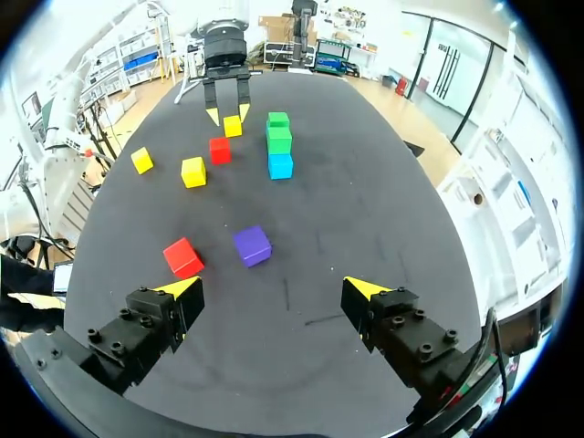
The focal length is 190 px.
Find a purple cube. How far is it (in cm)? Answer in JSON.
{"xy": [252, 244], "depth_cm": 18.8}
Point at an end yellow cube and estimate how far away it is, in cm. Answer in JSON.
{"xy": [140, 157], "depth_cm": 25.5}
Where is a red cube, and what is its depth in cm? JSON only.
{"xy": [183, 260], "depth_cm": 17.1}
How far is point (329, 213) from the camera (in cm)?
25.1
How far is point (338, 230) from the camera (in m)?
0.237
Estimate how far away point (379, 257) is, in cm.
21.7
